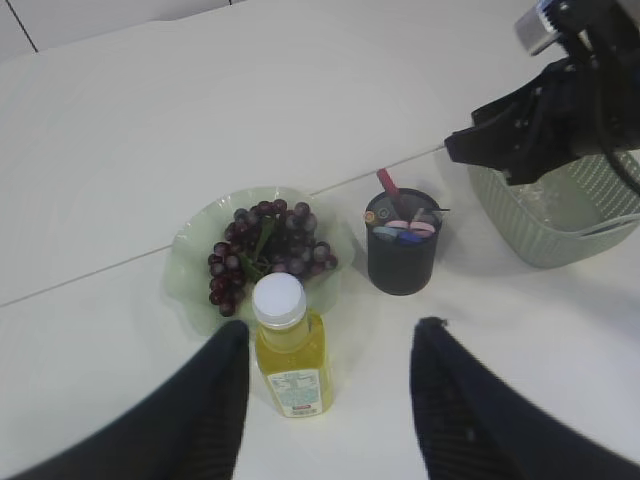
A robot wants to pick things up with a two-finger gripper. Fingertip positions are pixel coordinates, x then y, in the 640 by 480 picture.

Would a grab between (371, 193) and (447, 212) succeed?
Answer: Yes

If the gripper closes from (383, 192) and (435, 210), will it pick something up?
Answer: No

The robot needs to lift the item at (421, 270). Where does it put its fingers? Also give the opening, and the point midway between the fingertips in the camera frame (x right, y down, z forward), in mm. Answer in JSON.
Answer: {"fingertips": [[361, 221], [444, 228]], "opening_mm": 90, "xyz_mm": [91, 1, 543]}

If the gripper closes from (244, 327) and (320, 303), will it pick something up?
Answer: Yes

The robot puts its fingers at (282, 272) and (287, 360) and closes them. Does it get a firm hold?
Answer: Yes

